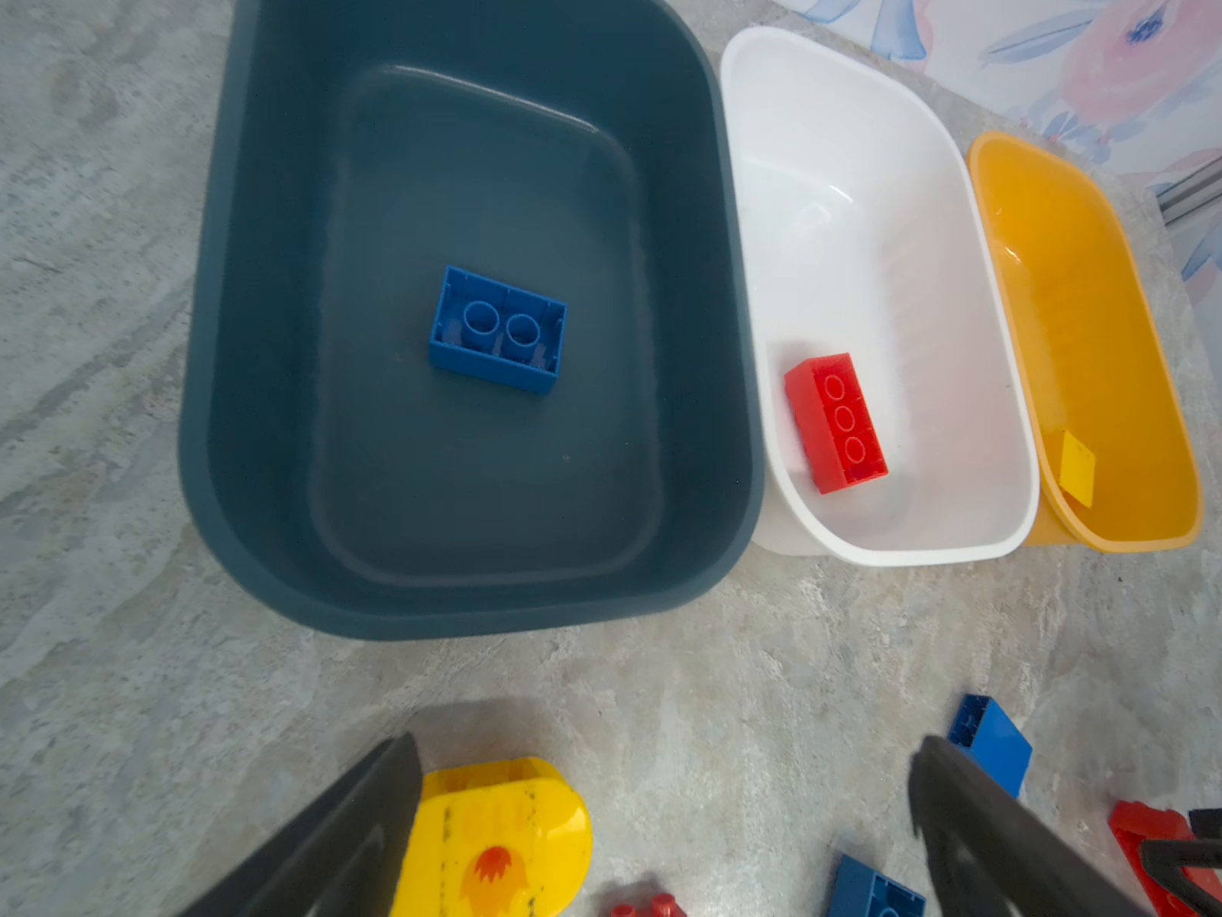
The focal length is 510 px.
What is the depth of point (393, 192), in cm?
21.7
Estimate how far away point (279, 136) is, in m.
0.165
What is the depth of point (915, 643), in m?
0.282
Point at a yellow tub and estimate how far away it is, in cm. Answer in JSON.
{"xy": [1090, 354], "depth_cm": 37.0}
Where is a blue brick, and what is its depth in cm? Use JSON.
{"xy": [525, 316], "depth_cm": 20.6}
